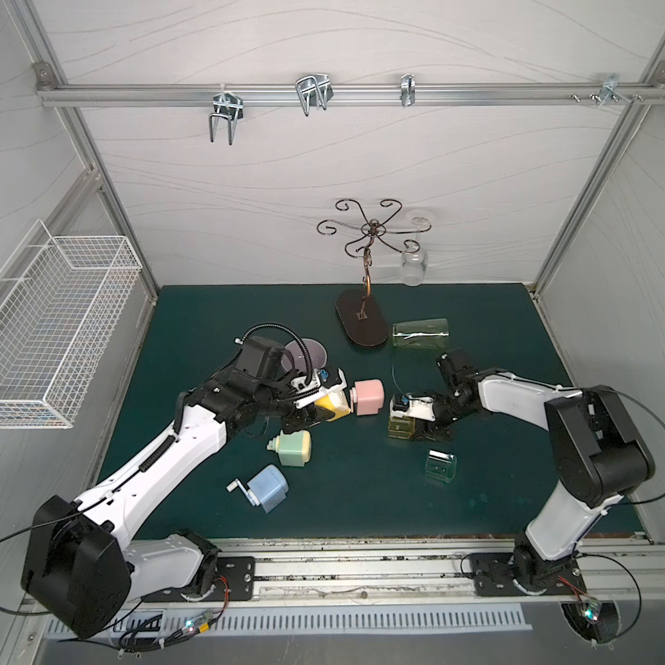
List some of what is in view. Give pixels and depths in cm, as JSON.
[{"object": "green clear tray", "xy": [440, 465], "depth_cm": 89.1}, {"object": "pink pencil sharpener", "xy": [368, 396], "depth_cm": 91.4}, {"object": "purple bowl", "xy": [292, 352], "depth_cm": 101.4}, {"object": "clear hanging wine glass", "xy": [412, 261], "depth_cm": 99.8}, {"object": "metal double hook", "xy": [228, 105], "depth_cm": 80.1}, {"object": "white vent grille", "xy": [219, 619], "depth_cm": 70.9}]
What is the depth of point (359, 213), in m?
0.96
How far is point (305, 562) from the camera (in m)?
0.77
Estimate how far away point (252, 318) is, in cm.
116.2
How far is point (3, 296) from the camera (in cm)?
66.6
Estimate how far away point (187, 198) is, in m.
1.06
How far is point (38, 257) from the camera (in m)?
0.74
